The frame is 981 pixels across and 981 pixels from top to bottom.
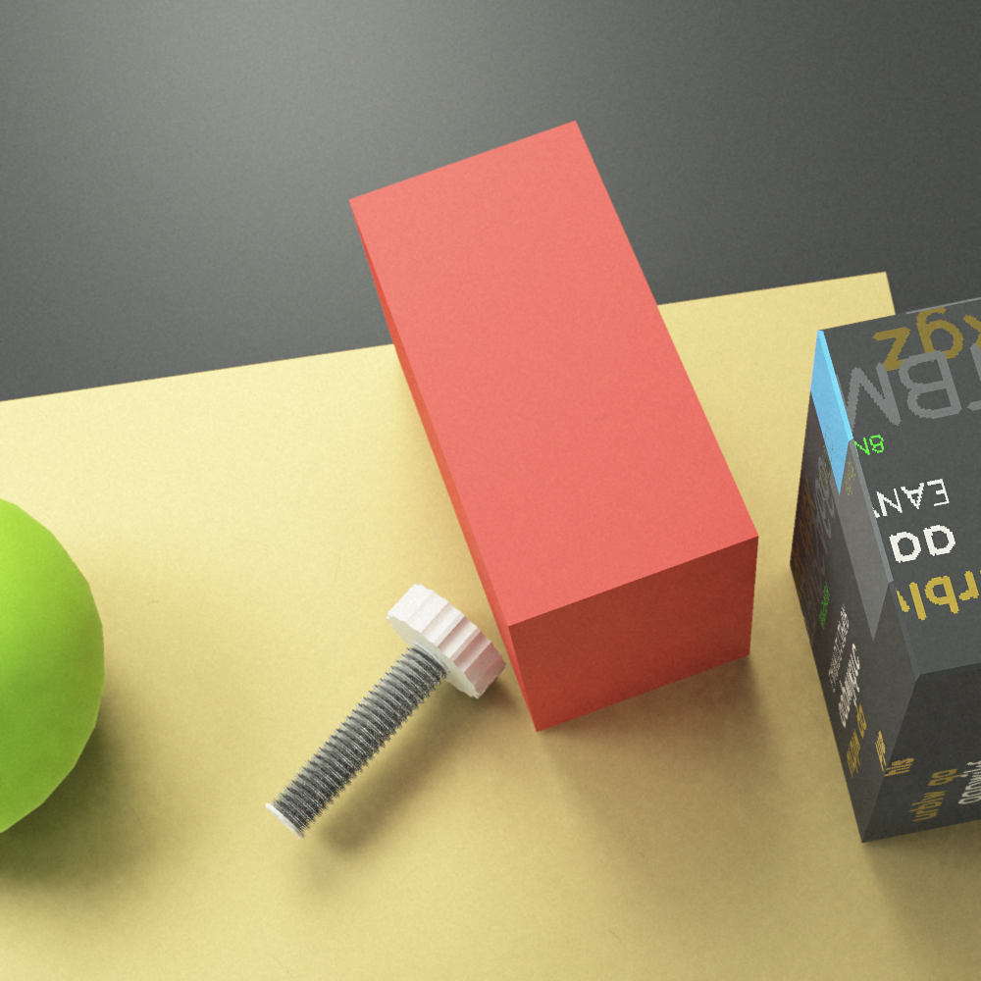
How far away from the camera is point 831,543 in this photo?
1.278 ft

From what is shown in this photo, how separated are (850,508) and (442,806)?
13.8 cm

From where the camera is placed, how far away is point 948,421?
34.4 centimetres

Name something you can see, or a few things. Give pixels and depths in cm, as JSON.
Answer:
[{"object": "block", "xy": [562, 425], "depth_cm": 40.1}]

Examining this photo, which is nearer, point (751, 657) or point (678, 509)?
point (678, 509)

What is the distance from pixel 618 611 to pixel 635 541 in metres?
0.02

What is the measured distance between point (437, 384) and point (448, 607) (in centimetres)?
5.7

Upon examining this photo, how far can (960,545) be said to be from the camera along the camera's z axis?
0.33 m

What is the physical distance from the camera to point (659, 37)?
528mm

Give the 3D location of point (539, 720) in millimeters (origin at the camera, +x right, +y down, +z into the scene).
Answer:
(11, 53, 445)

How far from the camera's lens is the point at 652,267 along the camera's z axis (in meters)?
0.50

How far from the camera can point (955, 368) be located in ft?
1.14

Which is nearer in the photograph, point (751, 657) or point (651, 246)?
point (751, 657)

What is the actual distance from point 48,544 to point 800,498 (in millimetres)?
166

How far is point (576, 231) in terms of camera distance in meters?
0.42

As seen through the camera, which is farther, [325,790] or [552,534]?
[325,790]

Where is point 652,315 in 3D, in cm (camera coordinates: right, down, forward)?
(3.4, -3.7, 40.9)

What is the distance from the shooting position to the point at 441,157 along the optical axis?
0.52 metres
